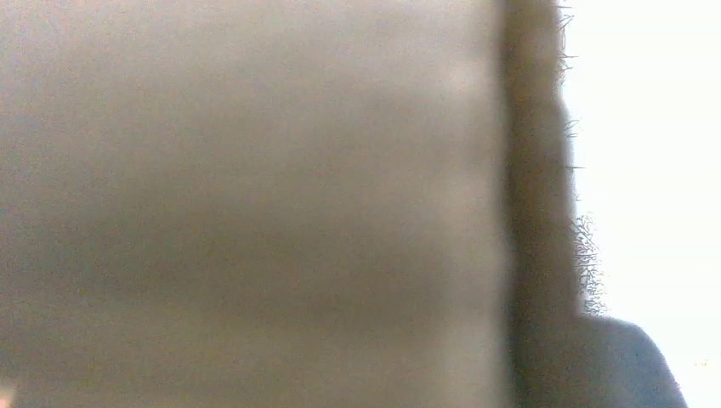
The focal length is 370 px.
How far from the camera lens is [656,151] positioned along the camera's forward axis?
0.179m

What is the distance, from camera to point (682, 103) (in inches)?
6.80

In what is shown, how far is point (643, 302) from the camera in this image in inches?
7.85

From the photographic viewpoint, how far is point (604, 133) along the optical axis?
17.7 cm

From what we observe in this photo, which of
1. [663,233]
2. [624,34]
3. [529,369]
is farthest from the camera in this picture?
[663,233]

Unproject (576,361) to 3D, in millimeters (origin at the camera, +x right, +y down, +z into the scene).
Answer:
(18, 13, 31)

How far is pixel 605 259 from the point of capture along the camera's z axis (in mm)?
193

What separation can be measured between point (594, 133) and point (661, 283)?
93mm

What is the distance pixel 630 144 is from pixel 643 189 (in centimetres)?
2.5

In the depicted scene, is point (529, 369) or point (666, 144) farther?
point (666, 144)

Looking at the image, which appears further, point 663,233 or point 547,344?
point 663,233

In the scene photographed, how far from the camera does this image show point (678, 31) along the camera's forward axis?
0.165 meters

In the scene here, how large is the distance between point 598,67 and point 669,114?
42 millimetres

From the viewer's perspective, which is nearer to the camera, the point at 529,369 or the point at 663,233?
the point at 529,369

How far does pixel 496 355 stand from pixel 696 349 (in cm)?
25.7

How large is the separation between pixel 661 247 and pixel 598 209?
0.137ft

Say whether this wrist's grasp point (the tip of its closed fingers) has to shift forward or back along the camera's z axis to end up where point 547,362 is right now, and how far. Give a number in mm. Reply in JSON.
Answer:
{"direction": "back", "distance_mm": 118}

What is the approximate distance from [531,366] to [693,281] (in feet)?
0.763

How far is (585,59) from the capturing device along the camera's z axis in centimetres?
16.9

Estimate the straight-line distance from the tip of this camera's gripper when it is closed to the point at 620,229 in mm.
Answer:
140

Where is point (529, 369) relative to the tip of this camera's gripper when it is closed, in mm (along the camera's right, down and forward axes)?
(15, -5, -119)

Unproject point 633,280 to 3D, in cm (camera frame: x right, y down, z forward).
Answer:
(14.5, 3.9, 19.6)

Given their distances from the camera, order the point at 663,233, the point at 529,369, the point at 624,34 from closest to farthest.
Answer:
1. the point at 529,369
2. the point at 624,34
3. the point at 663,233

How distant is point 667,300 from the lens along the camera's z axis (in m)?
0.198

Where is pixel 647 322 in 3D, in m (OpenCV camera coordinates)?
(0.158, 0.064, 0.203)

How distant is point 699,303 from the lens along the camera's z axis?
19.8cm
